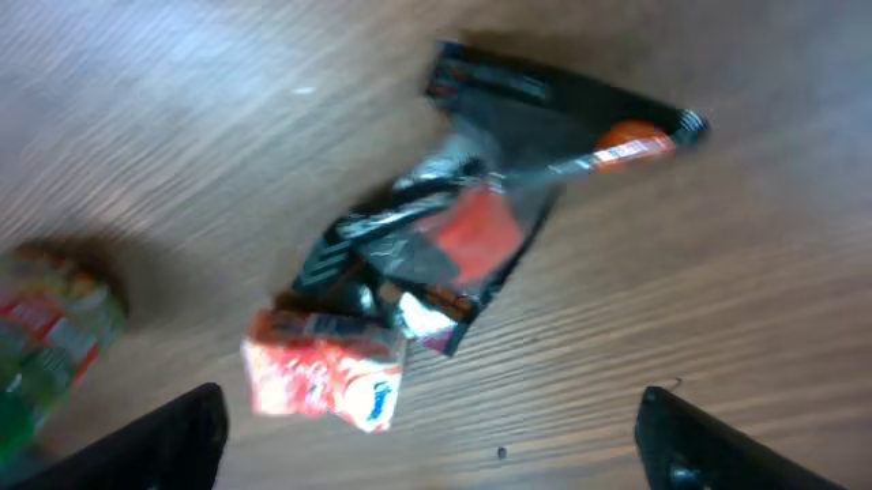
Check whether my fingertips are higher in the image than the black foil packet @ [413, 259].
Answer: no
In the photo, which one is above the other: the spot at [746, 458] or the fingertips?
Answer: the fingertips
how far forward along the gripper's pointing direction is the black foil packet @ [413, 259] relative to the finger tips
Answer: 7.8 cm
